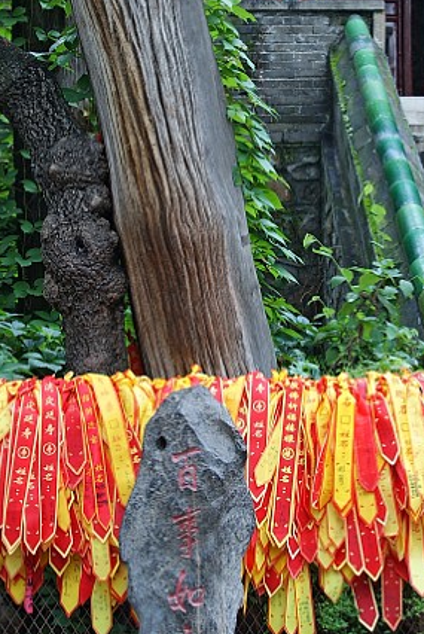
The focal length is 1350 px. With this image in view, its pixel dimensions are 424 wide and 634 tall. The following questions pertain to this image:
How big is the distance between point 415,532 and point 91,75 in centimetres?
226

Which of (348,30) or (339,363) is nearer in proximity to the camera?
(339,363)

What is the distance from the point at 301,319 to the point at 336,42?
11.2ft

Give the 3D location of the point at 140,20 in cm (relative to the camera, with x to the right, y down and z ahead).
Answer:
(-28, -117, 528)

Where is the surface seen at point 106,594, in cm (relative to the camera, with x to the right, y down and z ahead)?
(-36, 94, 463)

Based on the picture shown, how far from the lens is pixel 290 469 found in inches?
179

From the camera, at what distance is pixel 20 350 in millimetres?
6125

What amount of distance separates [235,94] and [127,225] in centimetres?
265

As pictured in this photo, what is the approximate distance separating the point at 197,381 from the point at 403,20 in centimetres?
953

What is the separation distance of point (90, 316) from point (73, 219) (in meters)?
0.39

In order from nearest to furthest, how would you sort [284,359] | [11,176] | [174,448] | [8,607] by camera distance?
[174,448] → [8,607] → [284,359] → [11,176]

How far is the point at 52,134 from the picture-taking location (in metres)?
5.68

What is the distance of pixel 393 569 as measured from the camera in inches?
181

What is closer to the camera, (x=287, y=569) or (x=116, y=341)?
(x=287, y=569)

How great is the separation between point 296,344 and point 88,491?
201cm

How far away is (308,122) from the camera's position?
9089mm

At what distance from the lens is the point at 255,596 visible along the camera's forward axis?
4.82 meters

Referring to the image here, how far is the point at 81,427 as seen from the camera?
4562mm

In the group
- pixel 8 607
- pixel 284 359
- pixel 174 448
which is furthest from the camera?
pixel 284 359

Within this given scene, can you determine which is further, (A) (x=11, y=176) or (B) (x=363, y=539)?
(A) (x=11, y=176)

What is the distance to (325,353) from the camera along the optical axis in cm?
606

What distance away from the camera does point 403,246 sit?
6462 millimetres

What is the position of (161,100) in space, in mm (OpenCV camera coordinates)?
(-198, -849, 5265)
